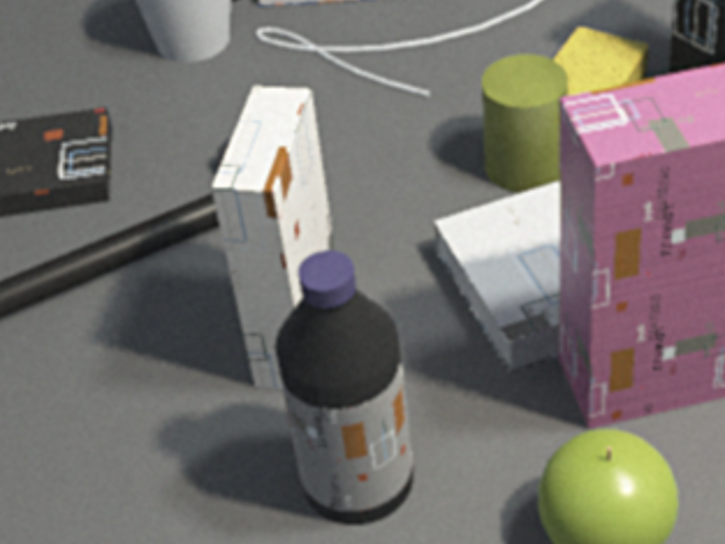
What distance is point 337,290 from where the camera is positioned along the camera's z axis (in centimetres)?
72.7

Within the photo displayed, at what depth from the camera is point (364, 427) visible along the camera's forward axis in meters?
0.78

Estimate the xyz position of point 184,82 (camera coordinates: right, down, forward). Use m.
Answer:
(-0.151, -0.160, 1.169)

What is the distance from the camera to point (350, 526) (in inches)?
33.04

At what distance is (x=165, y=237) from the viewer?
1.01m

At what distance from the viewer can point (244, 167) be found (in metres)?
0.81

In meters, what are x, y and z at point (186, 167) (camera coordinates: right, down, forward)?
(-0.138, -0.082, 1.089)

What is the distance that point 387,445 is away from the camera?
800 mm

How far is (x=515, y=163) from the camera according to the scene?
3.320 ft

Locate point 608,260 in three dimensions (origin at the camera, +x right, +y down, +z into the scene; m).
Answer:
(0.136, -0.006, 0.770)

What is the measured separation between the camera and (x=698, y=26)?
101.9 cm

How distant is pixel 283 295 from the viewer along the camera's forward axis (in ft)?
2.80
